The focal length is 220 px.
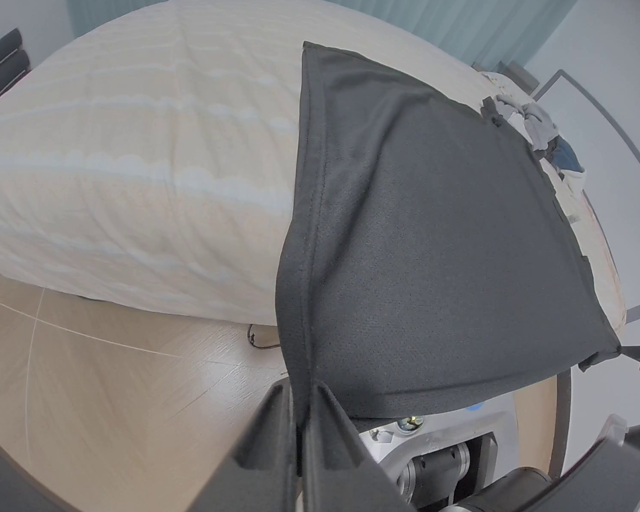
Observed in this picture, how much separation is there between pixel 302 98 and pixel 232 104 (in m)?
0.065

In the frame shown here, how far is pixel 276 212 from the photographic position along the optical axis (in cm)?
14.0

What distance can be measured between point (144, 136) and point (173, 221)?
75 millimetres

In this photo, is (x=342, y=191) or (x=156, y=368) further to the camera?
(x=156, y=368)

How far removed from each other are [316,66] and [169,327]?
1.820 feet

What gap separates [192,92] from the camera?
0.504ft

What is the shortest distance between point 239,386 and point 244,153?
471 mm

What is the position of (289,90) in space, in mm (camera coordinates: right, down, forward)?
(-27, -168, 194)

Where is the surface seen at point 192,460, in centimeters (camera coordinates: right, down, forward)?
(-26.3, 43.9, 31.0)

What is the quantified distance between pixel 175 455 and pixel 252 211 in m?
0.549

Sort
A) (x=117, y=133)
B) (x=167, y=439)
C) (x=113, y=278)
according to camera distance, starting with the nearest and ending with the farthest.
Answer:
(x=117, y=133), (x=113, y=278), (x=167, y=439)

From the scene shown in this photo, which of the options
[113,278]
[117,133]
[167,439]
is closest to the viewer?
[117,133]

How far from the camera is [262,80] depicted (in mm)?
192

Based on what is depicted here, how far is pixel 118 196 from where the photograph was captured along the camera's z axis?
0.368 ft

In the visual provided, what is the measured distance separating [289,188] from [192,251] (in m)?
0.080

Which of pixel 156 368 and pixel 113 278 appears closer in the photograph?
pixel 113 278

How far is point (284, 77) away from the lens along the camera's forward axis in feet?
0.675

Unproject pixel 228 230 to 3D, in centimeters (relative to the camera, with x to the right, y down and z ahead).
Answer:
(-5.8, -1.7, 13.6)

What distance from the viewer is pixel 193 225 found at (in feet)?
0.426

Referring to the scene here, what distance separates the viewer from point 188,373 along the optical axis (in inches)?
15.54

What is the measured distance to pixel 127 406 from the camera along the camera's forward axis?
31.4 centimetres

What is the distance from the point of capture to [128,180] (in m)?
0.113

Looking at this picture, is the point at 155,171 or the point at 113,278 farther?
the point at 113,278
